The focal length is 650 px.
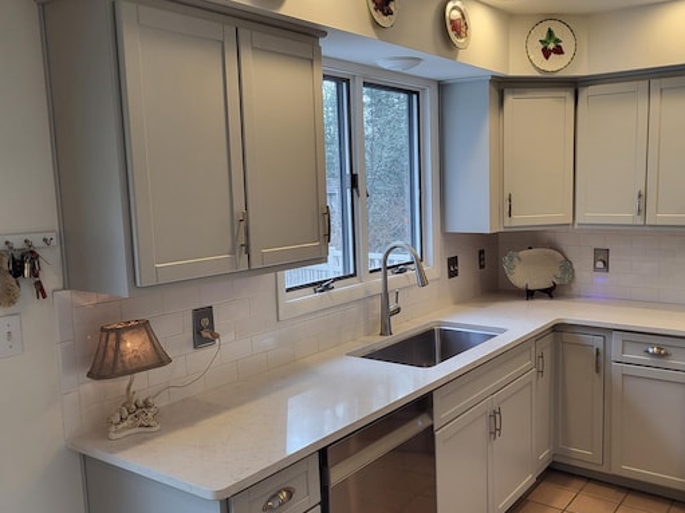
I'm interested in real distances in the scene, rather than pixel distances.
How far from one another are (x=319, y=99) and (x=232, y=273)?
70 cm

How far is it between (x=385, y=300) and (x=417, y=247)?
0.60m

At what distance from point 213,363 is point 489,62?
1.90 meters

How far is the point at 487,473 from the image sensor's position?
2695 millimetres

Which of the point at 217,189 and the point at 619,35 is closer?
the point at 217,189

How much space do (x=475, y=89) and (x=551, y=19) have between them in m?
0.51

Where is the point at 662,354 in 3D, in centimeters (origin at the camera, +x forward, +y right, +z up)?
(295, 149, -45)

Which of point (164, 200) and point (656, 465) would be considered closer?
point (164, 200)

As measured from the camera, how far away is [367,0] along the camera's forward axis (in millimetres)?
2294

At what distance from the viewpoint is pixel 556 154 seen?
3414mm

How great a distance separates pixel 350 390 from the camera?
2.23 metres

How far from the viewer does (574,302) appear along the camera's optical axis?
3.61m

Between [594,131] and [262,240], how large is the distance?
213 centimetres

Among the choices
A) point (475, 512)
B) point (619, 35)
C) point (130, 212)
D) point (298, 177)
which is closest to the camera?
point (130, 212)

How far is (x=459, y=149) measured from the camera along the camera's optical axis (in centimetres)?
341

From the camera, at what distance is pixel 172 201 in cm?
179

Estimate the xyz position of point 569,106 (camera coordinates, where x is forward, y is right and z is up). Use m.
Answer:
(3.39, 1.20, 0.79)

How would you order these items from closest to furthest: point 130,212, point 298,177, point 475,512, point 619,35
point 130,212 < point 298,177 < point 475,512 < point 619,35

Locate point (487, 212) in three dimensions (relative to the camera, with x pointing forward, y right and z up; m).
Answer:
(3.33, 0.75, 0.23)

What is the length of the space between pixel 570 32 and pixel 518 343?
63.6 inches

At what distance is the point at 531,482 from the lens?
3103mm

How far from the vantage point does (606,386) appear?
3.15 m

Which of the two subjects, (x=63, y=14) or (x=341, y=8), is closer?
(x=63, y=14)
